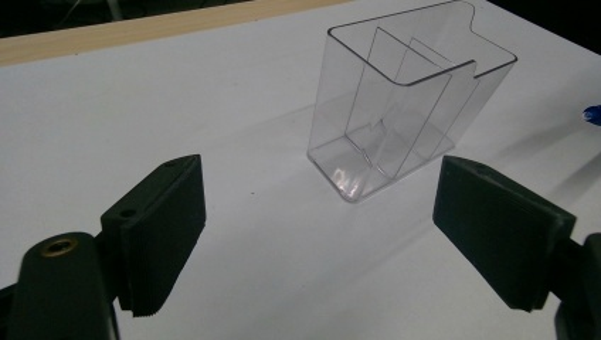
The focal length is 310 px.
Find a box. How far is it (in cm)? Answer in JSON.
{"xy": [407, 95], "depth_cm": 15.1}
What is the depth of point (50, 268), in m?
0.056
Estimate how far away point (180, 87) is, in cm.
28.7
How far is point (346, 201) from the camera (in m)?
0.224
